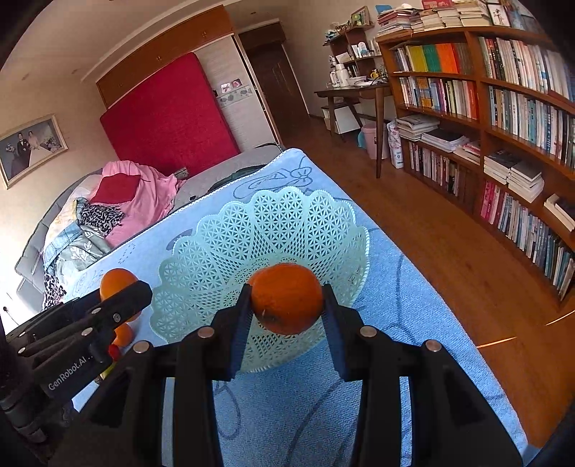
What's the camera's distance to the basket seen at x=223, y=236?
About 0.27 m
Using depth, how far is the spot at pixel x=378, y=121 from the spot at pixel x=118, y=170?
About 2.34 m
How far off is the spot at pixel x=399, y=126 from whoever took this picture?
About 1.34 m
